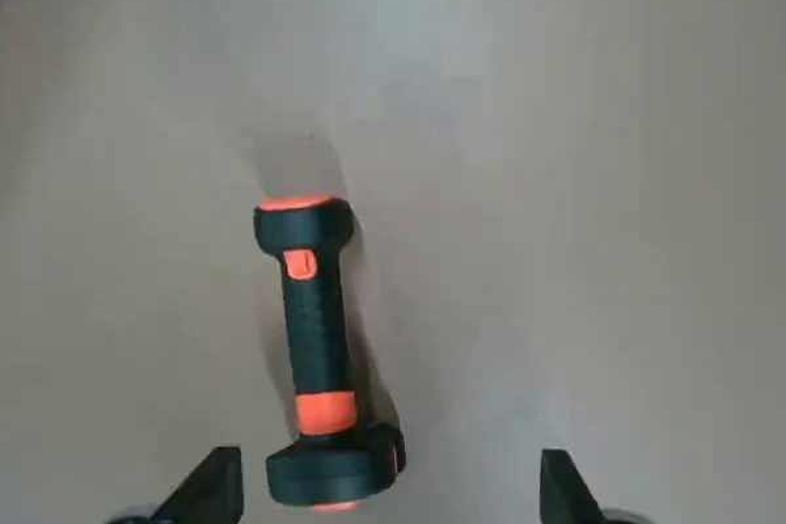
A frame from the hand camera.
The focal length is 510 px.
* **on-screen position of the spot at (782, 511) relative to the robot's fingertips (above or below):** Below.
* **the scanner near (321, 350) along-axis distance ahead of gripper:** 0.113 m.
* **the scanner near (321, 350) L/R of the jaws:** Left.
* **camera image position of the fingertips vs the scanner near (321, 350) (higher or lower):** Lower.
